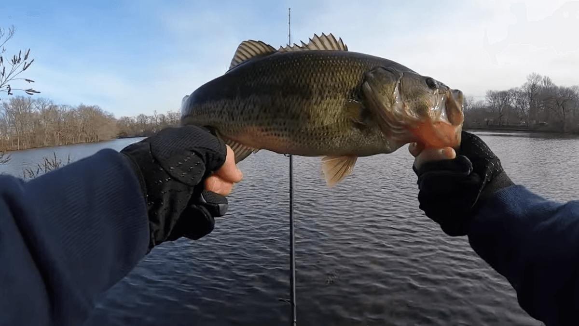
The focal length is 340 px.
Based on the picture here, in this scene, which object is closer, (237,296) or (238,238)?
(237,296)

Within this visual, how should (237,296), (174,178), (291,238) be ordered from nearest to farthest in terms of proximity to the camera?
(174,178)
(291,238)
(237,296)

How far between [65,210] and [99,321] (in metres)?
11.6

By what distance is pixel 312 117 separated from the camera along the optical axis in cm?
285

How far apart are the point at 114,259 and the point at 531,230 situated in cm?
265

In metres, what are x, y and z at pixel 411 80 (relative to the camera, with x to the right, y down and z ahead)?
(1.05, -0.72, 2.96)

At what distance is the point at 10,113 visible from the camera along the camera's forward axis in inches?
2825

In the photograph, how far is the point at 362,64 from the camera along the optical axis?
293cm

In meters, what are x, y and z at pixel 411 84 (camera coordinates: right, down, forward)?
(1.05, -0.68, 2.94)

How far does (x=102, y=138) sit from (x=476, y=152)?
89259 mm

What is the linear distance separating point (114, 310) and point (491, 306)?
503 inches

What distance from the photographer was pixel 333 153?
2.97 metres

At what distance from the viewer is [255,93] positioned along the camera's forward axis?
9.52 ft

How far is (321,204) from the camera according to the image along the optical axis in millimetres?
22109

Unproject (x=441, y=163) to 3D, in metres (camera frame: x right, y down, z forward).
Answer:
(1.26, 0.00, 2.85)

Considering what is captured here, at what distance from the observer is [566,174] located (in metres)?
29.1

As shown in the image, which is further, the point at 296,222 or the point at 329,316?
the point at 296,222

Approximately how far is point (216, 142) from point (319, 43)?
1463mm

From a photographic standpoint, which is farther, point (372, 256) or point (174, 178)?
point (372, 256)

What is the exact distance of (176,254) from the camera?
16078 millimetres

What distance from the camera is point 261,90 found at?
2.90 m

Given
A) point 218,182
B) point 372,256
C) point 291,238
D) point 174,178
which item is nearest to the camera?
point 174,178

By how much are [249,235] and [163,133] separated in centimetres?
1521
